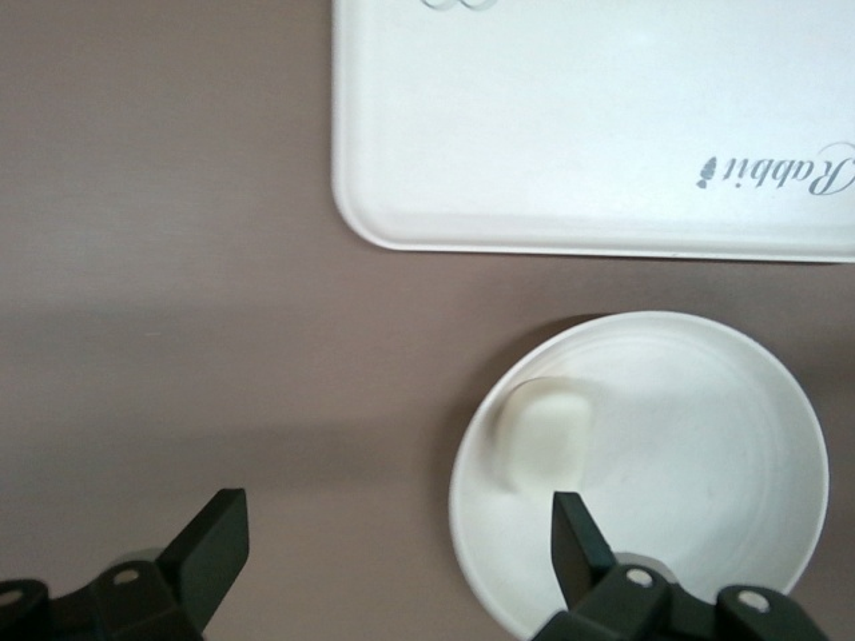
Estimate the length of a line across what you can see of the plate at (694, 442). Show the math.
Real size ≈ 19.8 cm
Edge pixels: (450, 498), (822, 432)
Size in the image = √((822 - 450)² + (498 - 432)²) = 378 px
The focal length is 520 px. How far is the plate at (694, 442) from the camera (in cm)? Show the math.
Distance = focal length · real size / size in the image = 520 · 19.8 / 378 = 27.2 cm
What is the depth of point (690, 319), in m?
0.265
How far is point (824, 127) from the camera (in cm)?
26.6
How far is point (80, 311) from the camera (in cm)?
27.7
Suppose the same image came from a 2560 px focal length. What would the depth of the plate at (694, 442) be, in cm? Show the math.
Distance = focal length · real size / size in the image = 2560 · 19.8 / 378 = 134.1 cm
